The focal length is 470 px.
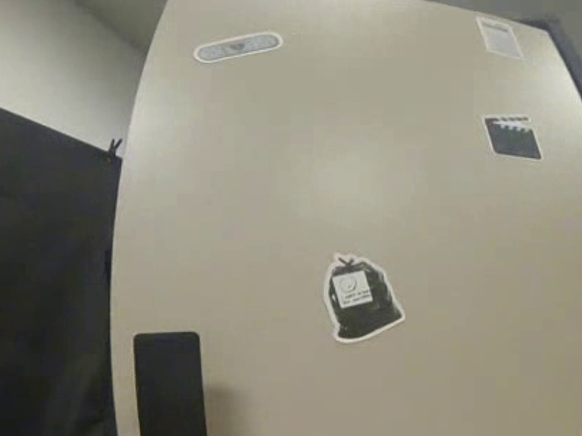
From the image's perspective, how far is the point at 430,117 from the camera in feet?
0.99

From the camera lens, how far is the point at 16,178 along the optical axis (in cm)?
90.9

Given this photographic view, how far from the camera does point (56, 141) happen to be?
3.484ft

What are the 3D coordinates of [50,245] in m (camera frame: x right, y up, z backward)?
(-0.532, -0.035, -0.907)

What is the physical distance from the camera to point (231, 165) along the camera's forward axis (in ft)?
0.89

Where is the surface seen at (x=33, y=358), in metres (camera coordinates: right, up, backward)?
(-0.509, -0.263, -0.737)

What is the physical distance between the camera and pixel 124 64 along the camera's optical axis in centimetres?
251.6

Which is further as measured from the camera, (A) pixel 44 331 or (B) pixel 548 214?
(A) pixel 44 331

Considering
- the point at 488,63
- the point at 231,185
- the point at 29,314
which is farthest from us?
the point at 29,314

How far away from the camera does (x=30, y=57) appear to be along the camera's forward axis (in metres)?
1.96

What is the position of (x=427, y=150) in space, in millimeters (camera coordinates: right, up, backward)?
(87, 54, -288)

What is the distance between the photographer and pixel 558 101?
1.073 ft

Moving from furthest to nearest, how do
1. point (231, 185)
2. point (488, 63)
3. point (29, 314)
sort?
point (29, 314) > point (488, 63) > point (231, 185)

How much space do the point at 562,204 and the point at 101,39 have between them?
9.005ft

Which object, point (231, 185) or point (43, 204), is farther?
point (43, 204)

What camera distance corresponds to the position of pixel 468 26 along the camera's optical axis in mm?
364

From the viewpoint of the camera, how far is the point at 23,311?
0.77 metres

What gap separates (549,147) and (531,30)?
0.18m

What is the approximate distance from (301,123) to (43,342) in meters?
0.76

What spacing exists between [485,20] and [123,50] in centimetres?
261.9

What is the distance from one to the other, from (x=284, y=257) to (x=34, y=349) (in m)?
0.75

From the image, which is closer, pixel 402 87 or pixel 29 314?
pixel 402 87

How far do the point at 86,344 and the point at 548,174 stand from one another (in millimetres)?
889
